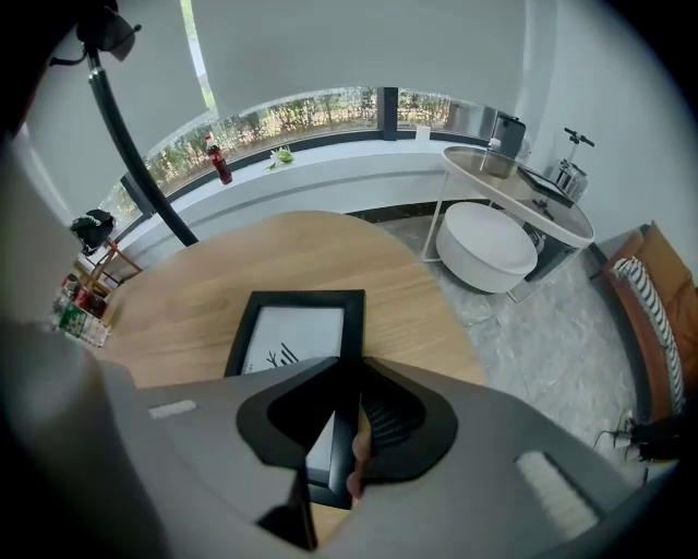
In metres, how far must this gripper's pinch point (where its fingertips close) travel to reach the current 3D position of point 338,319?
0.028

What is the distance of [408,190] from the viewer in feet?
2.617

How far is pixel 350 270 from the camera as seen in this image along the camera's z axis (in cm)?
17.3

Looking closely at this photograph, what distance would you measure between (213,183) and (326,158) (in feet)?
2.203

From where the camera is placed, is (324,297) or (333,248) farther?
(333,248)

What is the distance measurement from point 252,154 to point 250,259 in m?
0.945

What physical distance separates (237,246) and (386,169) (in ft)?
2.430

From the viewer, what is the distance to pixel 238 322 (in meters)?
0.149

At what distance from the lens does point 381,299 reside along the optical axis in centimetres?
15.1

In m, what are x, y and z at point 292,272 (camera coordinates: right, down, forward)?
(-0.065, -0.006, 0.179)

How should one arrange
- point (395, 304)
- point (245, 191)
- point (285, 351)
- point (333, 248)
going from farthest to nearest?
point (245, 191) → point (333, 248) → point (395, 304) → point (285, 351)

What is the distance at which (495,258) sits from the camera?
0.477m

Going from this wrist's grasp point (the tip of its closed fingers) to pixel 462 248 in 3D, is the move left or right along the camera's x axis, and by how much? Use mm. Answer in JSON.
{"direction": "right", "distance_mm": 419}

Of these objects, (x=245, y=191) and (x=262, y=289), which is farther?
(x=245, y=191)

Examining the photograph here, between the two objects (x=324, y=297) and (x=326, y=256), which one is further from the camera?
(x=326, y=256)

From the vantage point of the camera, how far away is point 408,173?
2.337 ft

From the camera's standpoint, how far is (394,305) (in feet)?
0.482

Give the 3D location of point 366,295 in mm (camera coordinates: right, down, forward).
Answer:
(16, 17, 155)

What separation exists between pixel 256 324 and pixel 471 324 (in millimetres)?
712

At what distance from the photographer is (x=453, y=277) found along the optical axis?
2.201 feet

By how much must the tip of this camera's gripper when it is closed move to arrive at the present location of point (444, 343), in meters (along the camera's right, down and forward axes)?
(0.086, 0.003, 0.015)

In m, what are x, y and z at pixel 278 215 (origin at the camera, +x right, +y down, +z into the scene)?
(-0.118, -0.102, 0.249)

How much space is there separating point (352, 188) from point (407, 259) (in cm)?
71.3

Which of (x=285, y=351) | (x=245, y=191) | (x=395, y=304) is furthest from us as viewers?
(x=245, y=191)

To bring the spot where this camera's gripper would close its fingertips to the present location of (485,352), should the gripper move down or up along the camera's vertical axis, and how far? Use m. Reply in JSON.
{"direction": "down", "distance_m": 0.227}

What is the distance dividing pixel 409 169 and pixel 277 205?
67.8 centimetres

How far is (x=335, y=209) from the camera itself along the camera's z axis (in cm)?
83.7
